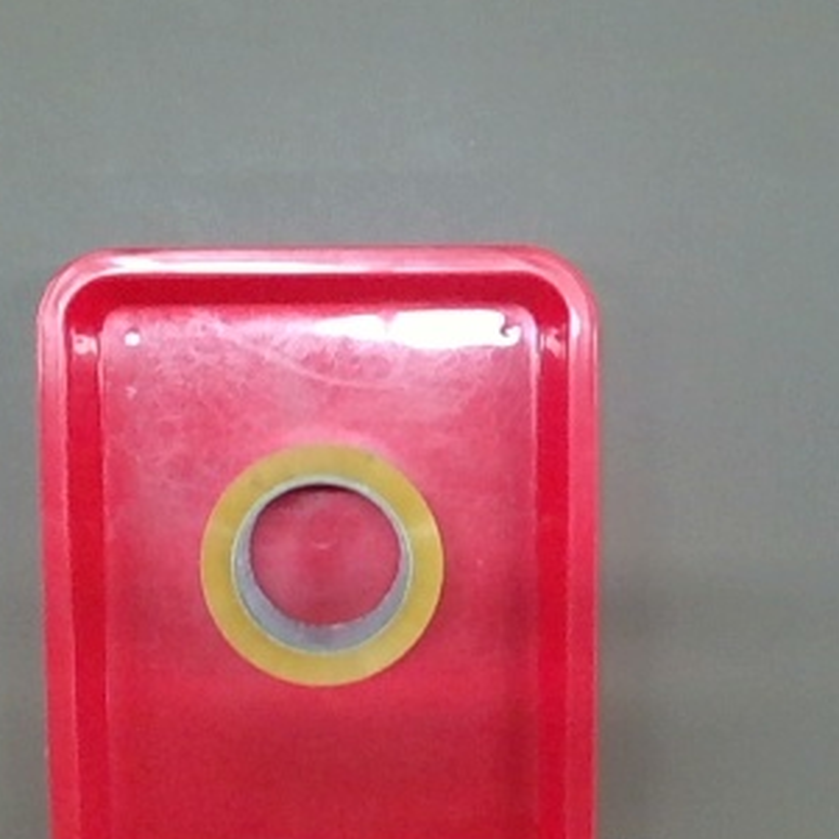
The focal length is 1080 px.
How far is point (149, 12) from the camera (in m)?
0.528
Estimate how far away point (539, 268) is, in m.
0.507
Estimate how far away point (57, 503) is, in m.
0.511
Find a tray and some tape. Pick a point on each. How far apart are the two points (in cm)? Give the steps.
Tray: pixel (140, 776), depth ≈ 55.0 cm
Tape: pixel (321, 564), depth ≈ 54.5 cm
Difference in the image plane ≈ 14.3 cm
Depth difference = 55.0 - 54.5 = 0.5 cm
Straight-line distance = √(difference in the image plane² + depth difference²) = √(14.3² + 0.5²) = 14.3 cm
